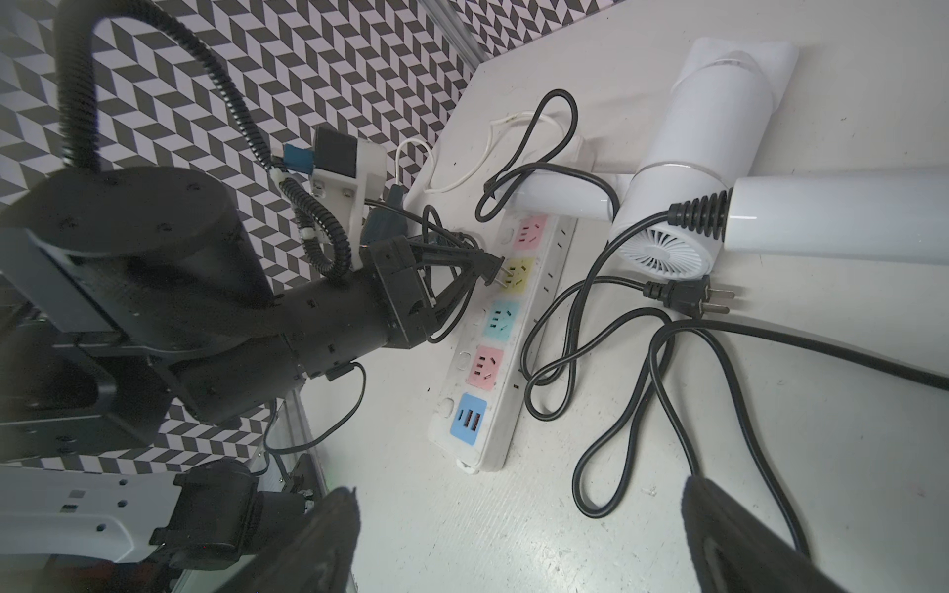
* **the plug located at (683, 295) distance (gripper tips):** 175 mm.
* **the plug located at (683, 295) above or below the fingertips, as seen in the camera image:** Above.
